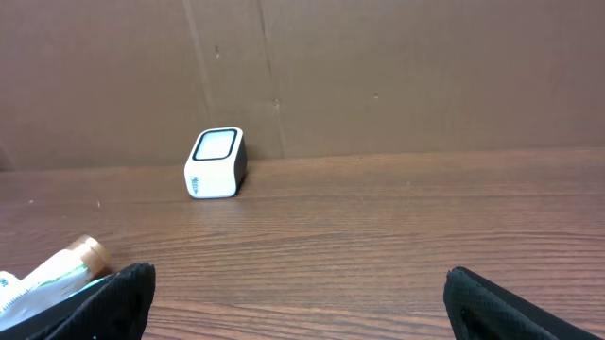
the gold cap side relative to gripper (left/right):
Left.
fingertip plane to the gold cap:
20.7 cm.
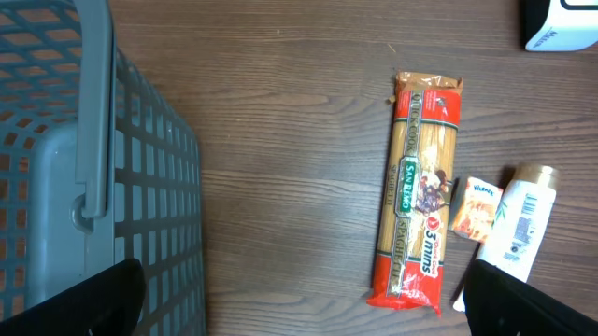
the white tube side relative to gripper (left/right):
Right.
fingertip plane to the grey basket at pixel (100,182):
6.7 cm.
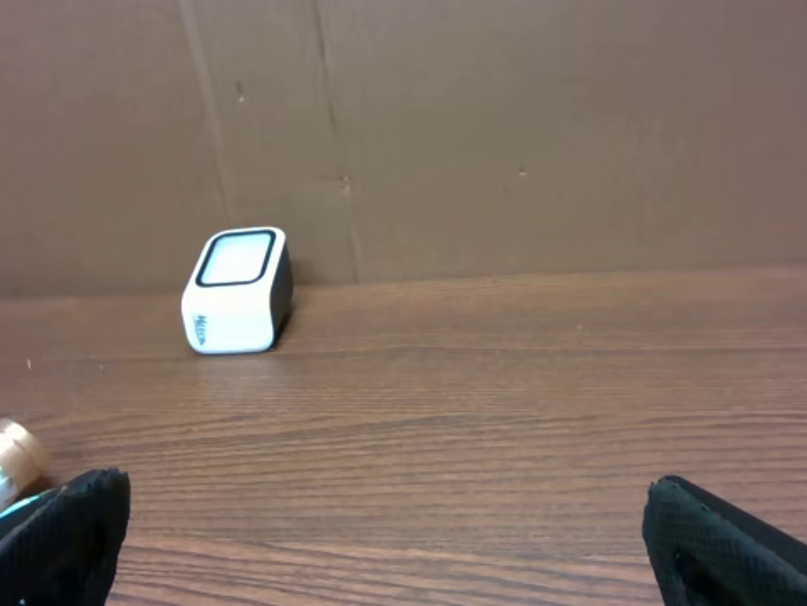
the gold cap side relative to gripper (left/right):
Left.
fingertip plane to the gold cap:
21.0 cm.
